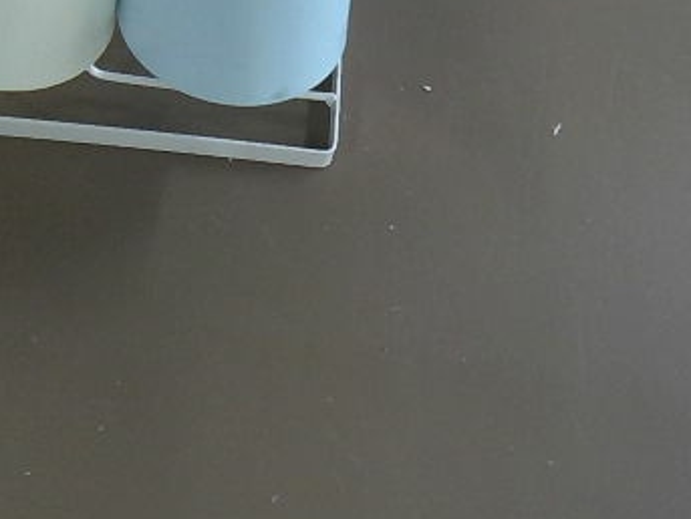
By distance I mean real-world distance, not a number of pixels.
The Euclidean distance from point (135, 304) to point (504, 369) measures 14.9 cm.
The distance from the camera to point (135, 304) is 36.6 cm.
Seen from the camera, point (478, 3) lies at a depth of 43.6 cm.
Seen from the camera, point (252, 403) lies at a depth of 36.2 cm.
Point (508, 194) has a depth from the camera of 40.9 cm.
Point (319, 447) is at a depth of 36.1 cm.
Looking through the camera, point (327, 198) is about 39.3 cm away.
